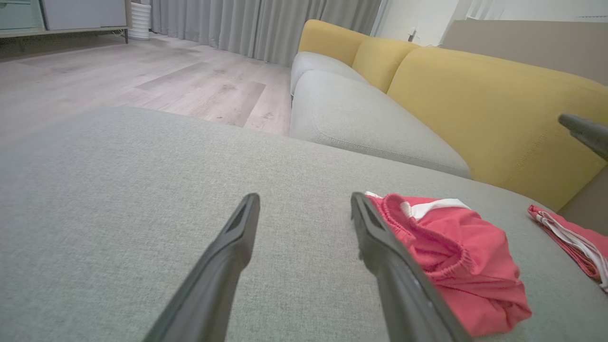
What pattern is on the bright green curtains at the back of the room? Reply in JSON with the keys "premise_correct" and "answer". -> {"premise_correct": false, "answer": "The curtains are grey, not bright green, and they look plain with vertical folds."}
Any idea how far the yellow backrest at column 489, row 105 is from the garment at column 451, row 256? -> 812 mm
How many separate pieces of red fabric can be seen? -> Two pieces
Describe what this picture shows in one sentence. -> A gripper with two dark fingers is over a grey upholstered surface with red and white fabric on it, with a grey and yellow sofa, a pale wood floor and grey curtains beyond.
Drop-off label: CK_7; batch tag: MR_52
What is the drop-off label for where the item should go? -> The drop-off label is CK_7.
